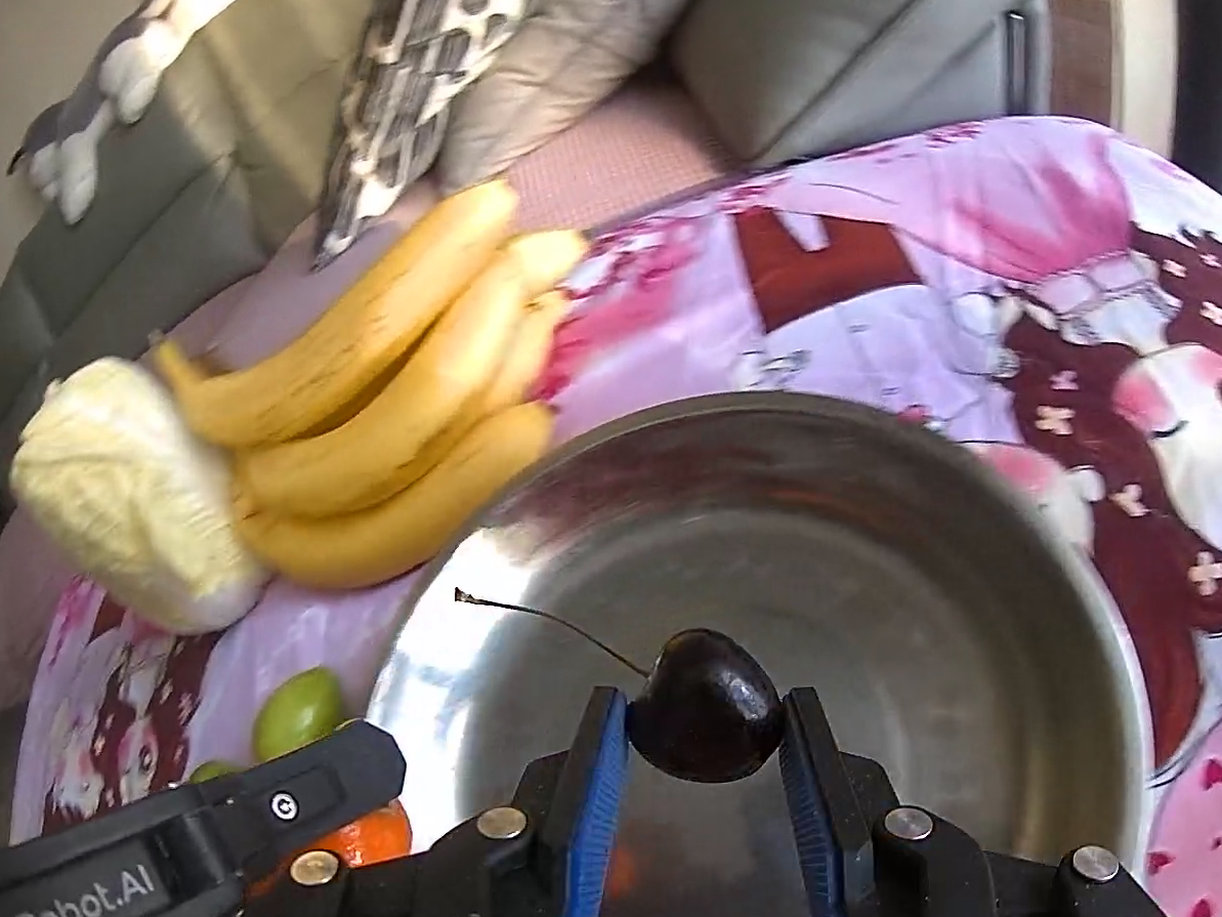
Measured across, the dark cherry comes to 2.7 centimeters.
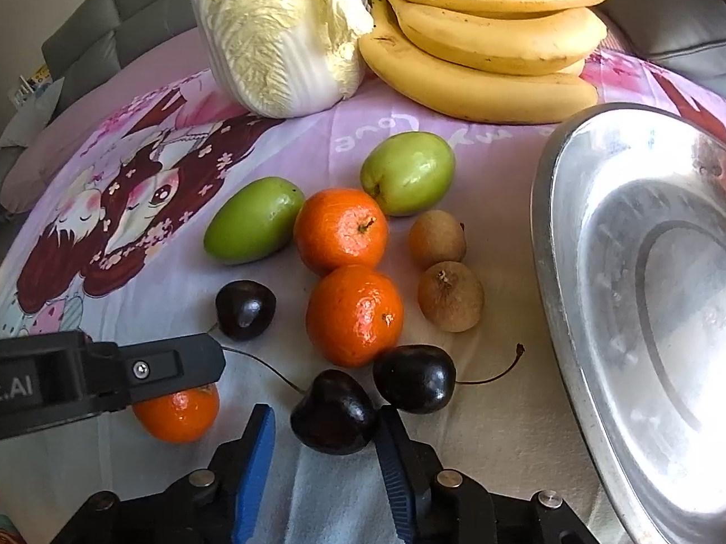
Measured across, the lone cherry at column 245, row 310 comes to 2.6 centimeters.
